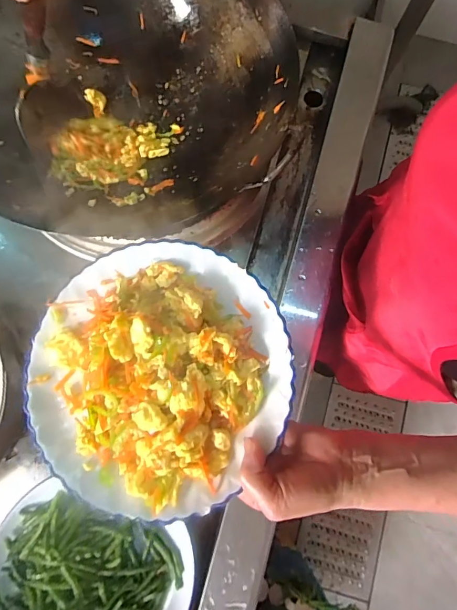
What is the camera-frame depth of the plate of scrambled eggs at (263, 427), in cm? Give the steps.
Opposite edges: (162, 241), (162, 522)
Real span across the line of sight ≈ 24.8 cm
Span in the image = 522 - 241 = 281 px
Focal length ≈ 400 px
Depth = focal length × real span / span in the image = 400 × 24.8 / 281 = 35.3 cm
